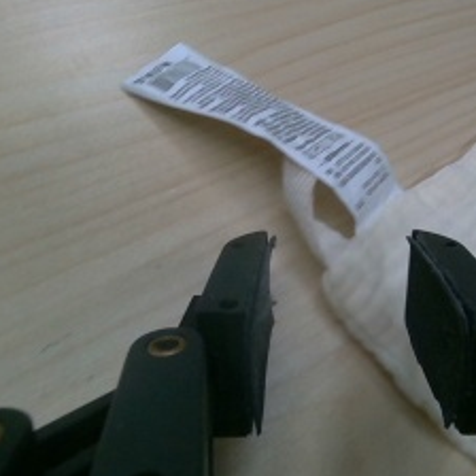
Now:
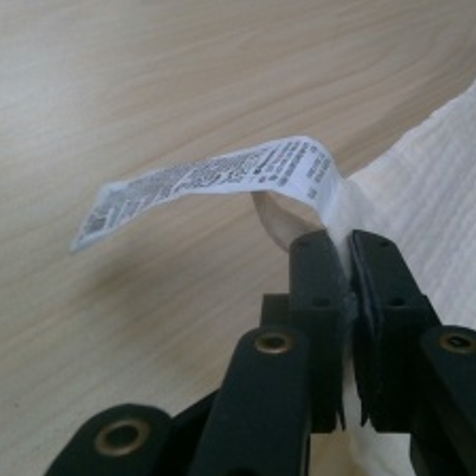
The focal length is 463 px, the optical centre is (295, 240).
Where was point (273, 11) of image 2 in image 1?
out of view
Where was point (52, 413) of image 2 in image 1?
[195, 281]
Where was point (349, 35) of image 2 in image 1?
out of view
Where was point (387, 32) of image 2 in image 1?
out of view
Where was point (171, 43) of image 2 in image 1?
out of view
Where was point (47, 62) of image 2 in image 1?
out of view
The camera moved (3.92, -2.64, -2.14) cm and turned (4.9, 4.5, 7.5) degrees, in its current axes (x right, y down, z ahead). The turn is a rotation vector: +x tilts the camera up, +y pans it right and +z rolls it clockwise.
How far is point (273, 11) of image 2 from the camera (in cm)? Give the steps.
In image 1: out of view, so can't triangulate
Depth by eye ~ 32.3 cm
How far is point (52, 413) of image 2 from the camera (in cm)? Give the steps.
In image 1: (195, 281)
Lens distortion: small
Corrected for the turn = (195, 281) rotated by (-4.9, -4.5, -7.5) degrees = (164, 338)
Disparity in x = 164 - 52 = 112 px
Pixels from centre = 164 - 295 = -131 px
Depth = (focal length * move right - pixels from centre * move ahead) / disparity = (463 * 3.92 - (-131) * (-2.14)) / 112 = (1814.96 - 280.34) / 112 = 1534.62 / 112 = 13.7 cm
